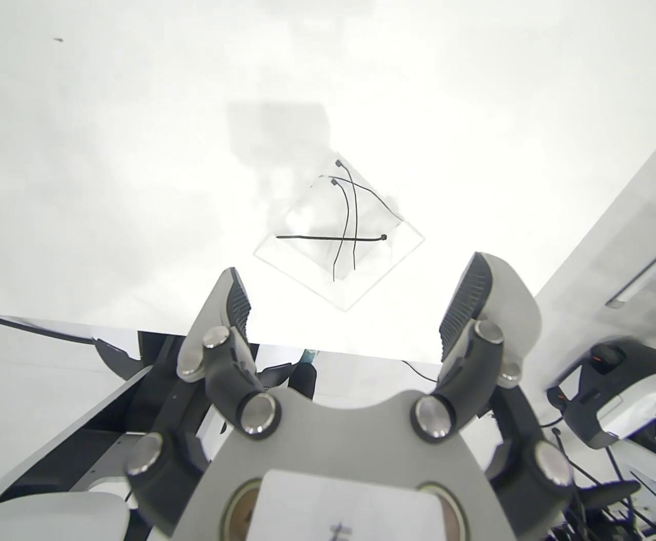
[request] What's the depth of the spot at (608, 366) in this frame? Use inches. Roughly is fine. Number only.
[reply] 58
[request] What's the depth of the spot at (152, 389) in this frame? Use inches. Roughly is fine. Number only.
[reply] 21
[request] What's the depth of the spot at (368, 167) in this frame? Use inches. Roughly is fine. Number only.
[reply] 7
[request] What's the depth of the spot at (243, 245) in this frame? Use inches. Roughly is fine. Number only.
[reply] 8
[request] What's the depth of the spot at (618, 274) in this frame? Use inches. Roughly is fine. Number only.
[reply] 48
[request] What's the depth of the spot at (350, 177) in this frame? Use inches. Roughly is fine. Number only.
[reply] 7
